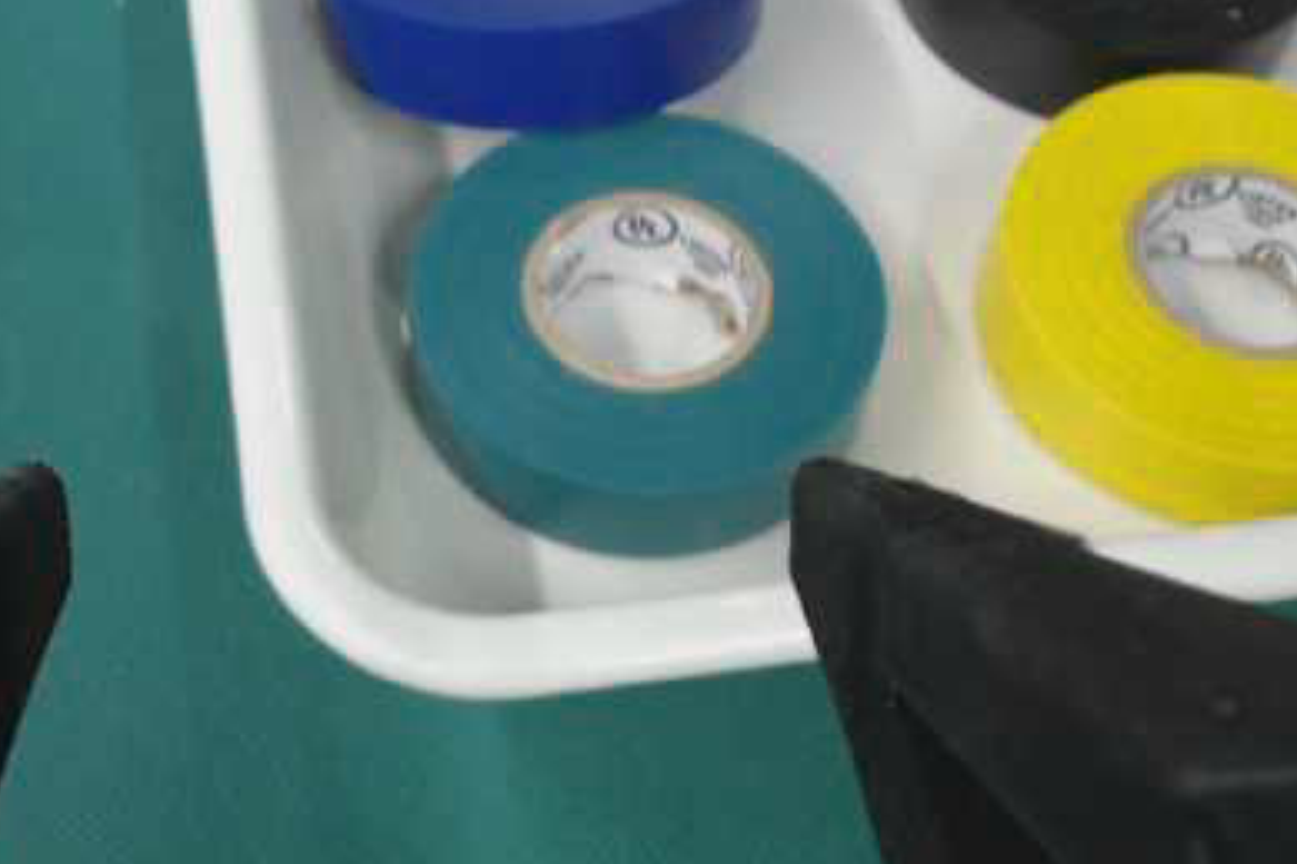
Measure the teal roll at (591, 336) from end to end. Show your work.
Real size ≈ 7.0 cm
Edges: (411, 336), (885, 336)
Size in the image = 885 - 411 = 474 px
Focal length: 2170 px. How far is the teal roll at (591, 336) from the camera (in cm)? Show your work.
Distance = focal length * real size / size in the image = 2170 * 7.0 / 474 = 32.0 cm
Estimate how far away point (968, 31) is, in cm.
36.3
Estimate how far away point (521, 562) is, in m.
0.319
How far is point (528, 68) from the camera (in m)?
0.332
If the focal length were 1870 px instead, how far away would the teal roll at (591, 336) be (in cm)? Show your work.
Distance = focal length * real size / size in the image = 1870 * 7.0 / 474 = 27.6 cm
